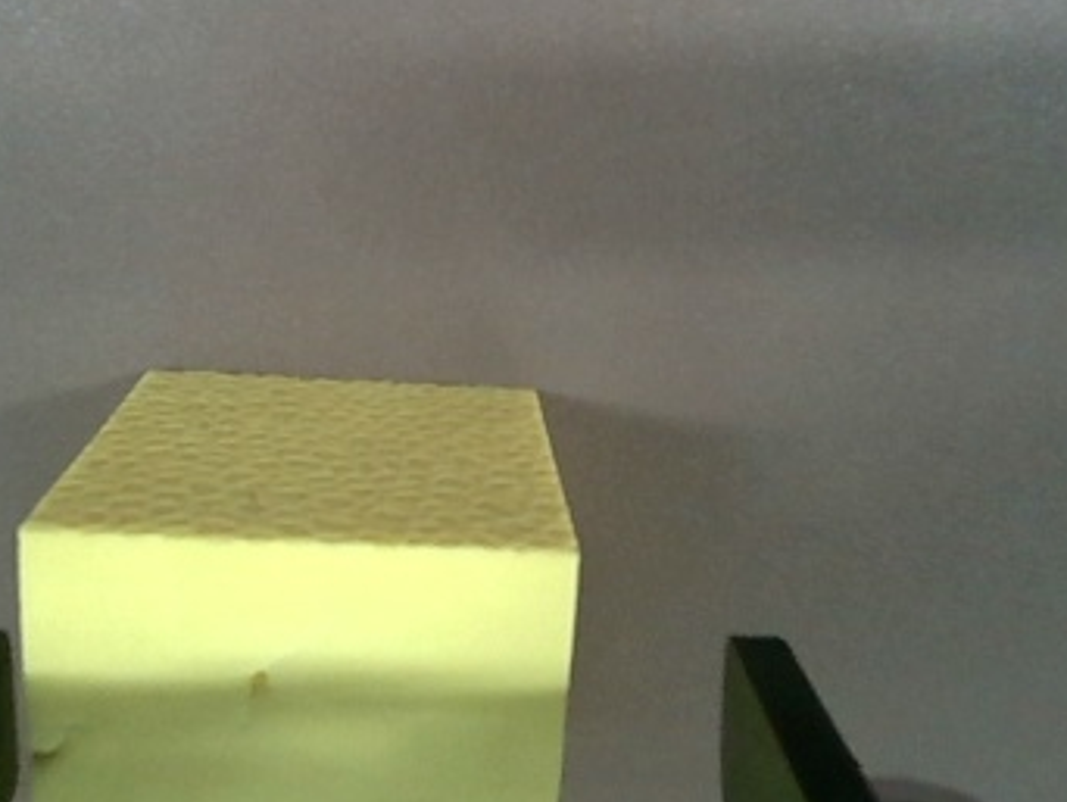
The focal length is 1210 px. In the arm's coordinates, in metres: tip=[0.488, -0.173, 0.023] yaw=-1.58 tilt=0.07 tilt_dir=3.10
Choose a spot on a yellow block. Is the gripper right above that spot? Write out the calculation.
Yellow block: at (294, 684)
Spot straight below the gripper: (367, 704)
Gap right in the image ≈ -0.006 m
Gap up in the image ≈ 0.020 m
Image right, in the arm's axes = (cos(yaw), sin(yaw)) = (cos(-1.58), sin(-1.58)) = (-0.009, -1.000)
Image up, in the arm's axes = (-sin(yaw), cos(yaw)) = (1.000, -0.009)
Move = gap right * image right + gap up * image up = -0.006 * (-0.009, -1.000) + 0.020 * (1.000, -0.009) = (0.020, 0.006) m
Target = tip + move = (0.488, -0.173) + (0.020, 0.006) = (0.508, -0.167) m
Distance to move = sqrt(0.020^2 + 0.006^2) = 0.021 m
Lined up (within 0.02 m)? 0.021 >= 0.02, so no
